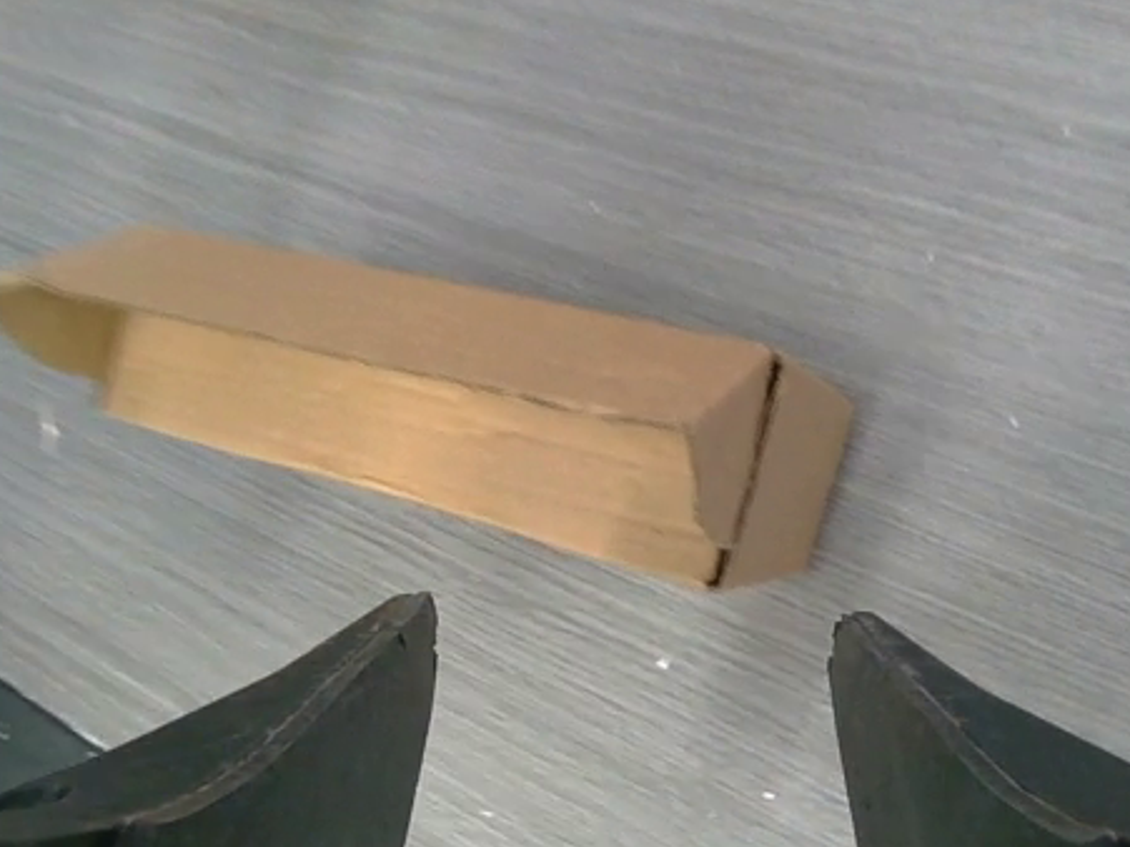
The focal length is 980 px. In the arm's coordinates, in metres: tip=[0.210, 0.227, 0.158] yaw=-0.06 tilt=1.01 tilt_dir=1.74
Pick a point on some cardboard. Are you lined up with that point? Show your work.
Cardboard: at (602, 479)
Where the gripper would land, going straight down: (812, 619)
Error right in the picture: about -0.028 m
Error up in the picture: about 0.030 m
Picture right, in the arm's axes = (cos(yaw), sin(yaw)) = (cos(-0.06), sin(-0.06)) = (0.998, -0.060)
Picture up, in the arm's axes = (-sin(yaw), cos(yaw)) = (0.060, 0.998)
Move = error right * picture right + error up * picture up = -0.028 * (0.998, -0.060) + 0.030 * (0.060, 0.998) = (-0.026, 0.032) m
Goal = tip + move = (0.210, 0.227) + (-0.026, 0.032) = (0.184, 0.259) m
Distance to move = sqrt((-0.026)^2 + 0.032^2) = 0.041 m
Lined up (within 0.02 m)? 0.041 >= 0.02, so no
